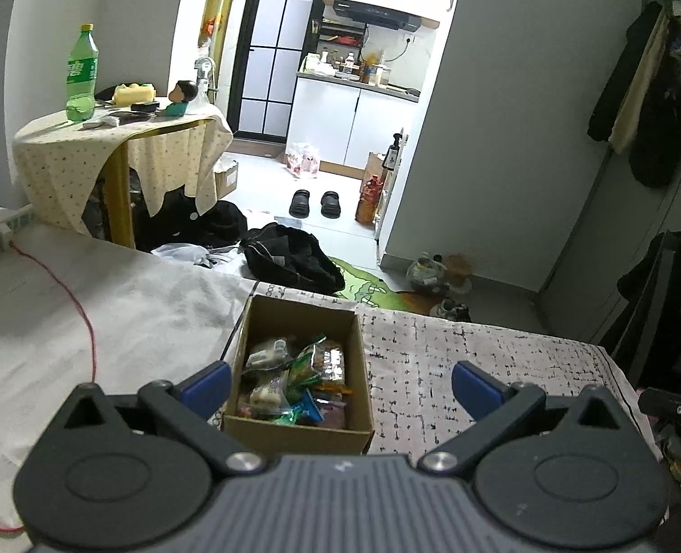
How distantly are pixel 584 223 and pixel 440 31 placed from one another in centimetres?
114.3

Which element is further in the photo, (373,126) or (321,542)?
(373,126)

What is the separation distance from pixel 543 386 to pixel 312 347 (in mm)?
444

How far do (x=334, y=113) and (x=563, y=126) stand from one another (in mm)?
1688

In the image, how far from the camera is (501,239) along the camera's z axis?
4.925 ft

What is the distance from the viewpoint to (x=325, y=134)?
2.458 m

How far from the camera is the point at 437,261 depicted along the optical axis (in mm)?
1511

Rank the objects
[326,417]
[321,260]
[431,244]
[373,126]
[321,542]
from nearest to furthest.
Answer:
1. [321,542]
2. [326,417]
3. [321,260]
4. [431,244]
5. [373,126]

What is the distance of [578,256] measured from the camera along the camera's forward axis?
1.359 m

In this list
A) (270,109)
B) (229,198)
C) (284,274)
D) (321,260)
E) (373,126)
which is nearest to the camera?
(284,274)

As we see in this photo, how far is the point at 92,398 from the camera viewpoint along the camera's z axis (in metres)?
0.070

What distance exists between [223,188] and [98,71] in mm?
1036

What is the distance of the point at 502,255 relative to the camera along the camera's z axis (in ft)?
5.085

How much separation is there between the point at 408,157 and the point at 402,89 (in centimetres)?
140.4

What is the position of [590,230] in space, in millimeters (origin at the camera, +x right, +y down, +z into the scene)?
(1205, -230, 1284)

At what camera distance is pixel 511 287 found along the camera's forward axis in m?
1.640

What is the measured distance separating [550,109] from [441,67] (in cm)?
51.1

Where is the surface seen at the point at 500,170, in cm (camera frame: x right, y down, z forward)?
(70.6, -47.3, 132.0)

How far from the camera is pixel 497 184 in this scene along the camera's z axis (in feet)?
4.455

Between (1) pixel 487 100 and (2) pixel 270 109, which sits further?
(2) pixel 270 109

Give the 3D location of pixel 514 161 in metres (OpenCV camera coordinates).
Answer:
(0.766, -0.513, 1.285)

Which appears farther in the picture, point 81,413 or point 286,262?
point 286,262

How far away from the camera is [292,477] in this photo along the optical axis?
0.054m
